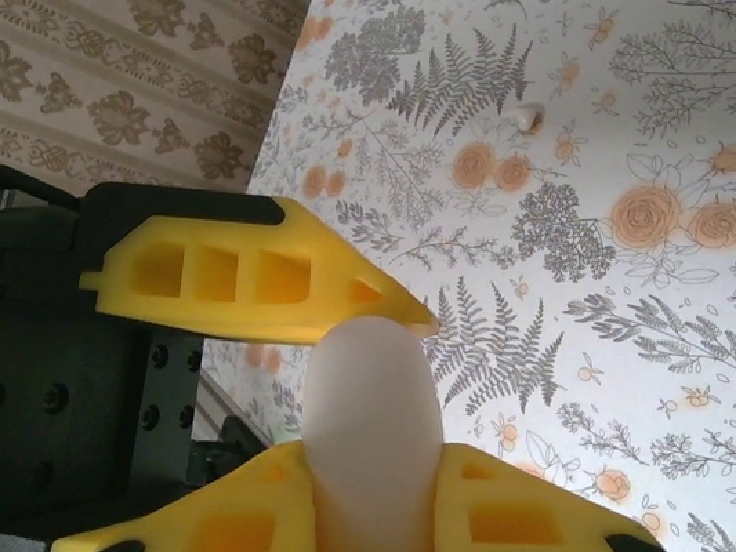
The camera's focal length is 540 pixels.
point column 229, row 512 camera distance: 2.8 inches
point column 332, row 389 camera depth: 3.2 inches
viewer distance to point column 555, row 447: 13.6 inches
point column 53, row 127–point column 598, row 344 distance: 24.6 inches
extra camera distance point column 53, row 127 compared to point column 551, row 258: 9.9 inches
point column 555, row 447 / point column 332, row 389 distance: 12.0 inches
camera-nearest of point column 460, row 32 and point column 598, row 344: point column 598, row 344
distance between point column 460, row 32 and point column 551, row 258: 9.3 inches
